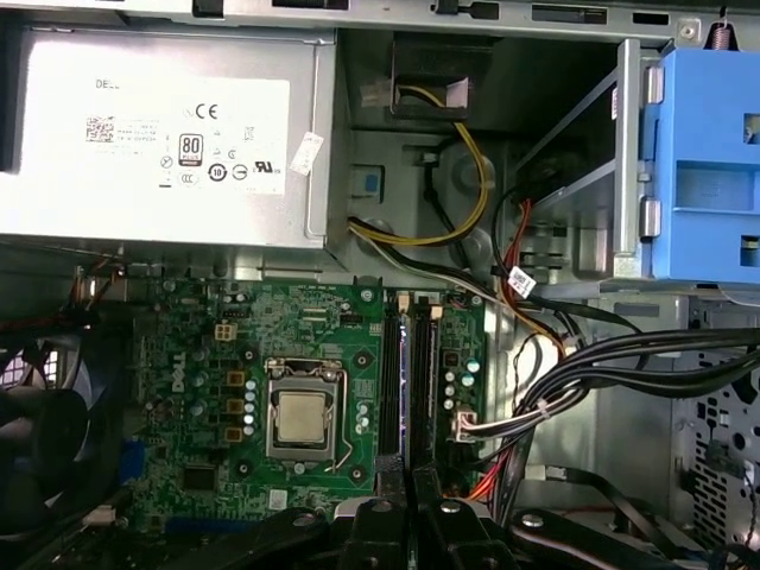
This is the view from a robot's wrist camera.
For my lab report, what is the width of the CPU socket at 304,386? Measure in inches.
1.7 in
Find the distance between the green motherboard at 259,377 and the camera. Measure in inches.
12.2 in
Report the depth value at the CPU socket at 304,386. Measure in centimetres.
30.7 cm
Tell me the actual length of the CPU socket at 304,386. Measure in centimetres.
6.6 cm
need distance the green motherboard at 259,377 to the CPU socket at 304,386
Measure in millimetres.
31 mm
